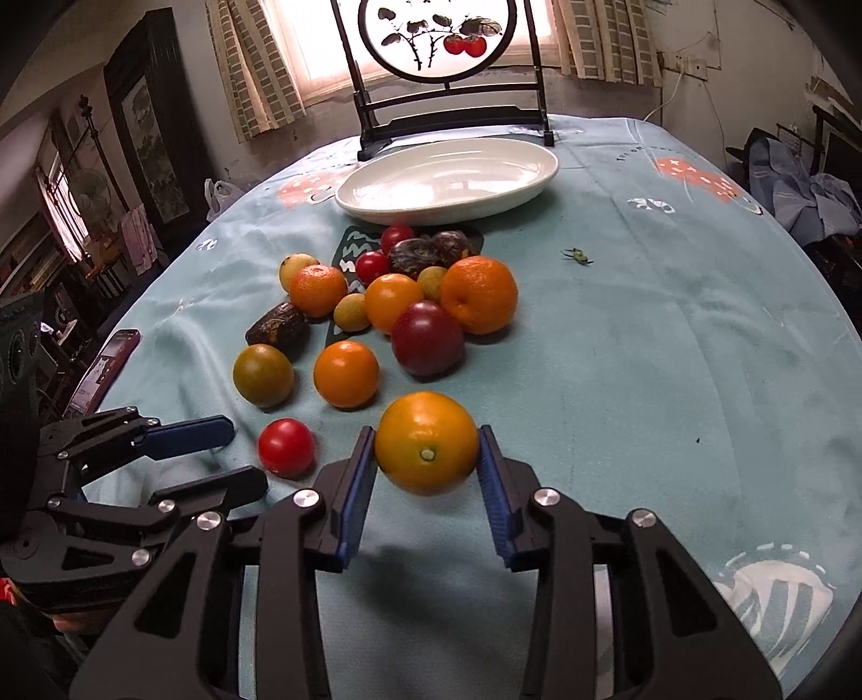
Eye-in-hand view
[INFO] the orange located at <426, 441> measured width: 3 cm
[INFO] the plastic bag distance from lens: 102 cm
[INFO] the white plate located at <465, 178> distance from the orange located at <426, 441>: 36 cm
